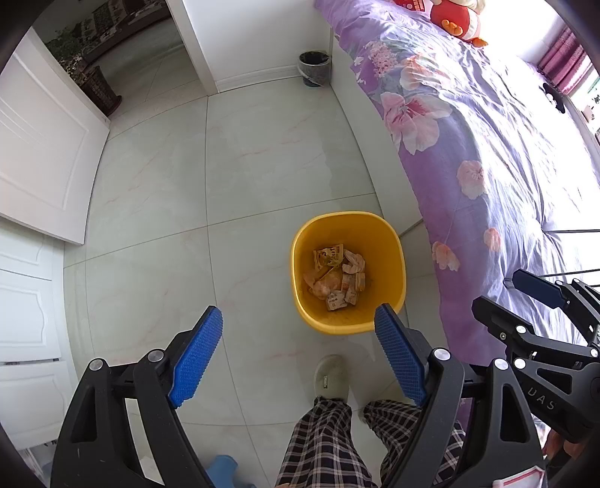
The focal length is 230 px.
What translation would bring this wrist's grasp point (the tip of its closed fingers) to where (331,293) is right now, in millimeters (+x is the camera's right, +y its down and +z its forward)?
(82, 84, 448)

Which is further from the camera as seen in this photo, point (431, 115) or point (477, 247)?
point (431, 115)

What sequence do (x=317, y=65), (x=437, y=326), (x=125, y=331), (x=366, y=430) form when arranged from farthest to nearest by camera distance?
(x=317, y=65)
(x=125, y=331)
(x=366, y=430)
(x=437, y=326)

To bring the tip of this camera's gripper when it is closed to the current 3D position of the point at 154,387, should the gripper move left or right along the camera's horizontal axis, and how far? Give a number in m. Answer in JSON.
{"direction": "left", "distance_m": 0.050}

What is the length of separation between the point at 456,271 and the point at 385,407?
0.47 m

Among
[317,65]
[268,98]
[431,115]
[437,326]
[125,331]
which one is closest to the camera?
[431,115]

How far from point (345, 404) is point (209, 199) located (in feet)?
2.90

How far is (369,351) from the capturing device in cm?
71.1

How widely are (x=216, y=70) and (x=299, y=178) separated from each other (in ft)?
2.46

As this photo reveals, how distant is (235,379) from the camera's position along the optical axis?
2.295ft

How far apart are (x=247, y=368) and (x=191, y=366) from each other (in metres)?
0.74

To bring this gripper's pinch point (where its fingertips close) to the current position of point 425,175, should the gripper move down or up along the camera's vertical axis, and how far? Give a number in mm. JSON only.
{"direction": "up", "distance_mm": 180}

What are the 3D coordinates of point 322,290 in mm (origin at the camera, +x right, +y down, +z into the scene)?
(59, 110, 575)

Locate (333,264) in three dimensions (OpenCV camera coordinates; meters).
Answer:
(0.092, 0.045, 0.605)

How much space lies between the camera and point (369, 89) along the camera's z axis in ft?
1.58

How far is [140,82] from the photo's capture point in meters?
1.12

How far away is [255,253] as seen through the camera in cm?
79.8

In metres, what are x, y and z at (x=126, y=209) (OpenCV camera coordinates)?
(-0.818, -0.180, 0.859)

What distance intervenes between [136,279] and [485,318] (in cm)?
105.3

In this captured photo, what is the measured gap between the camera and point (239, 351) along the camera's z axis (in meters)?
0.72

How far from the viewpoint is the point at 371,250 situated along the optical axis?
1.759 ft

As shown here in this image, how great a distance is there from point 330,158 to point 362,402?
0.94 meters

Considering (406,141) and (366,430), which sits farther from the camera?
(366,430)

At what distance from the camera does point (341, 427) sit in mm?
426

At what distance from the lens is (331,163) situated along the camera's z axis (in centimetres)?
87.3

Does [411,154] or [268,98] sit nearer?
[411,154]

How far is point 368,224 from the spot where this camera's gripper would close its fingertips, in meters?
0.36
